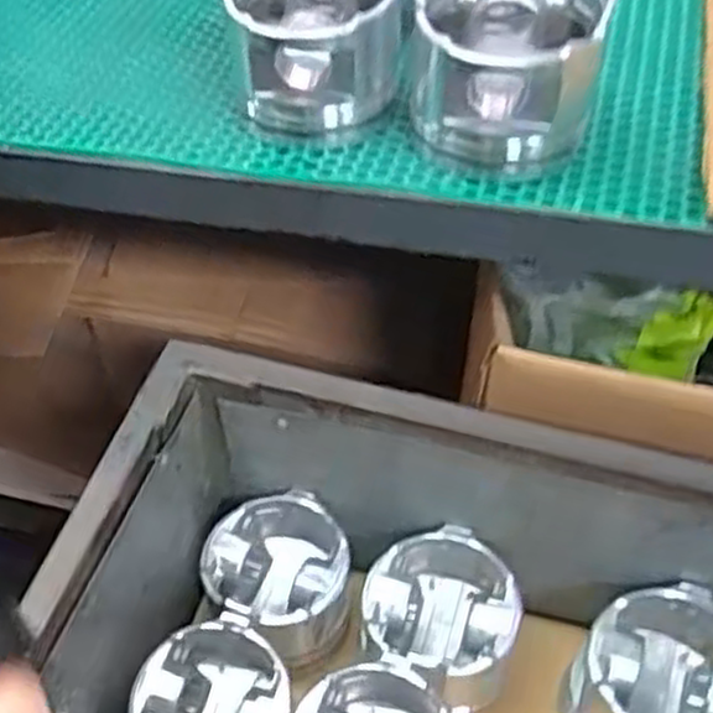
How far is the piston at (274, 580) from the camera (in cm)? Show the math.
Opposite edges: (292, 490), (292, 672)
True span ≈ 12.9 cm
Span in the image = 672 - 490 = 182 px
Focal length ≈ 930 px
Depth = focal length · true span / span in the image = 930 · 12.9 / 182 = 65.9 cm
